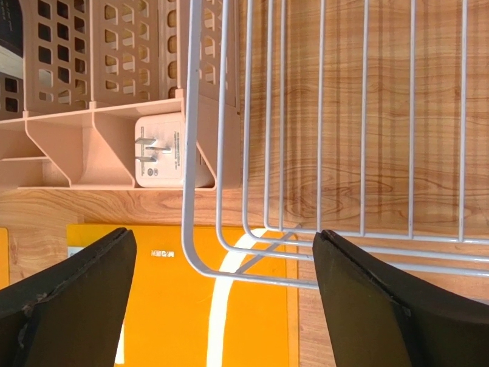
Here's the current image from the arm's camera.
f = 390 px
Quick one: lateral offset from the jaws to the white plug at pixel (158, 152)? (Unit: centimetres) left by 4.9 cm
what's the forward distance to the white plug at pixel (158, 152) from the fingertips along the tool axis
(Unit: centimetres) approx. 13.4 cm
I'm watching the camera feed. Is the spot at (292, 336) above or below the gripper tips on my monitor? below
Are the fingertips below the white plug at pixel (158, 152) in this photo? yes
